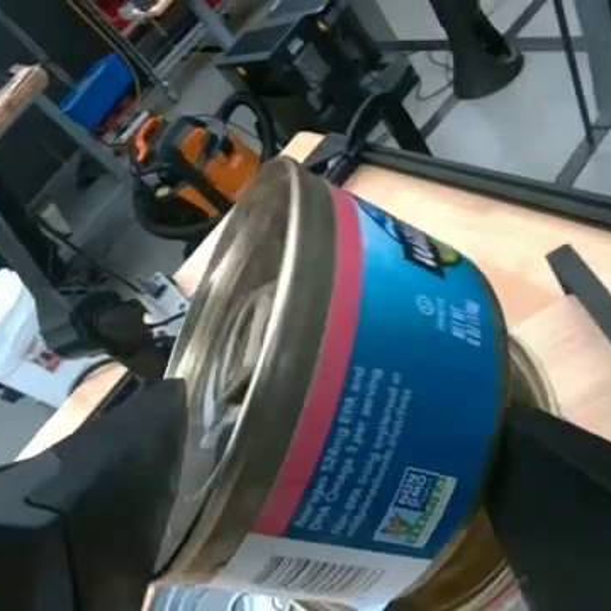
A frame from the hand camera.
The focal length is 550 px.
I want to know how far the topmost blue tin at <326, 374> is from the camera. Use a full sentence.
Measured from the camera, the topmost blue tin at <326, 374> is 3.1 in away.
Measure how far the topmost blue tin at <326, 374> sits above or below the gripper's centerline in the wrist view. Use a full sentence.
In the tool frame, the up-or-down offset from the tool line to the topmost blue tin at <326, 374> is 0.8 in up.
